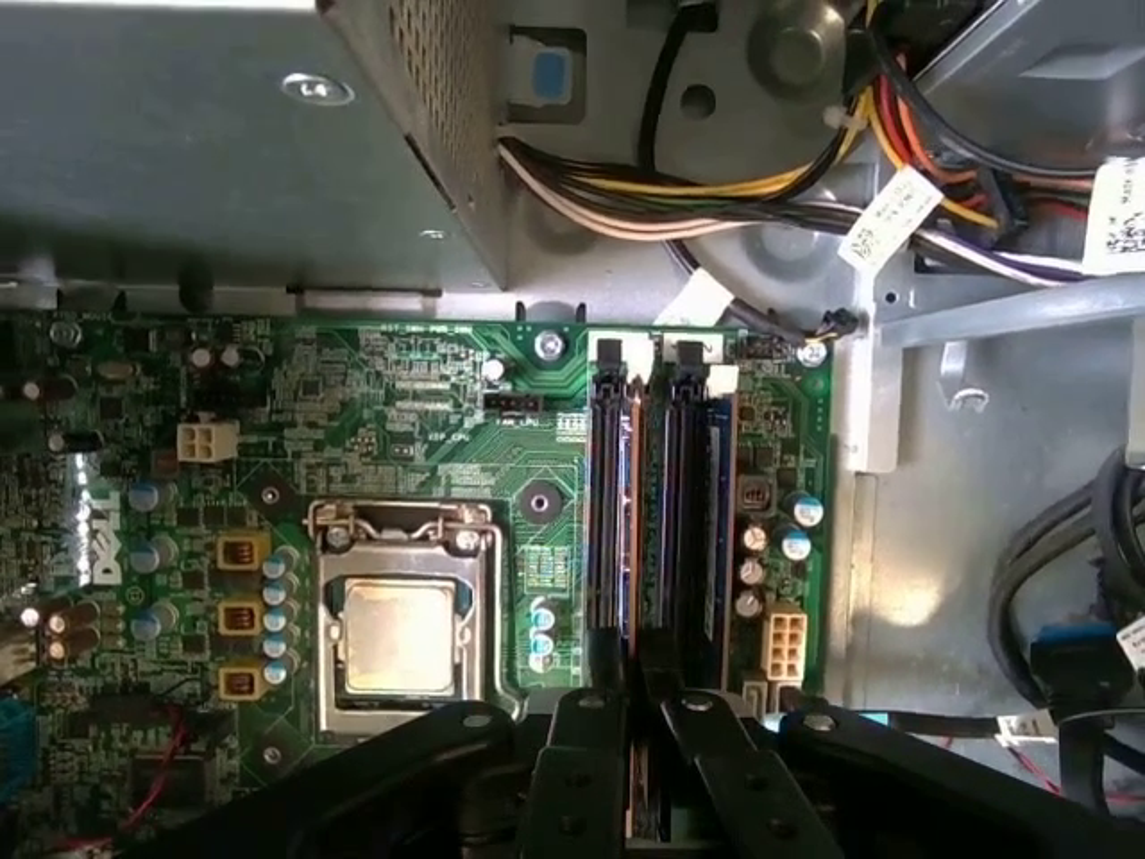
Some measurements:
Input: In a 1x2 grid whose cells are indexed by increasing x, which cell contains the square silver processor socket @ (x=396, y=652), column 1 or column 0?
A) column 1
B) column 0
Output: B
Input: After exchanging the two side halves of this picture, would the right half contain the square silver processor socket @ (x=396, y=652)?
A) no
B) yes
Output: B
